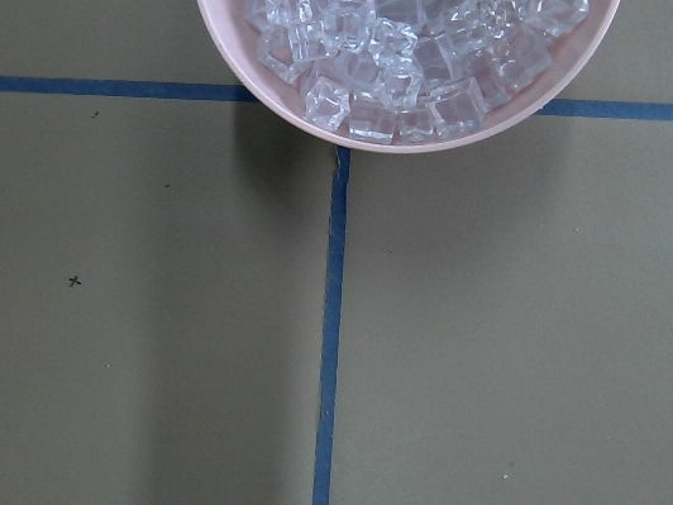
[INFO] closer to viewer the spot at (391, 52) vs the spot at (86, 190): spot at (391, 52)
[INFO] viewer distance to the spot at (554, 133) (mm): 361
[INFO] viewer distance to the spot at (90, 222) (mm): 376
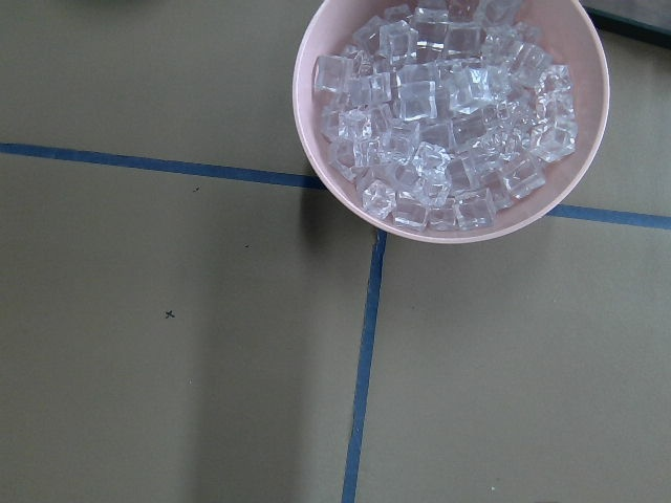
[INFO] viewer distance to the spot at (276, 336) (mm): 404
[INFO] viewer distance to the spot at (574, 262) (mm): 399
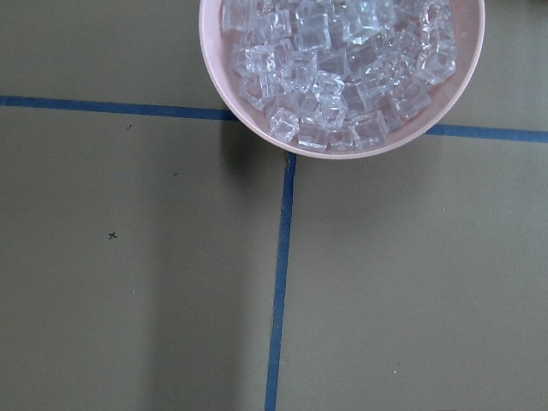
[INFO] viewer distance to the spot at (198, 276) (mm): 382
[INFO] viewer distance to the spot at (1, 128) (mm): 395
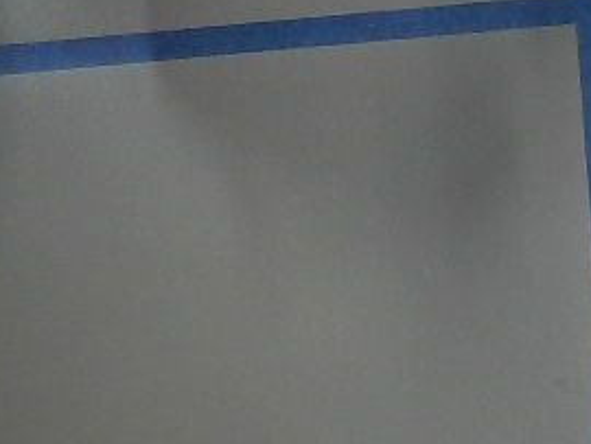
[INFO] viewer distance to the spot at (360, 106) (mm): 346
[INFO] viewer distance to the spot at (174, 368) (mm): 358
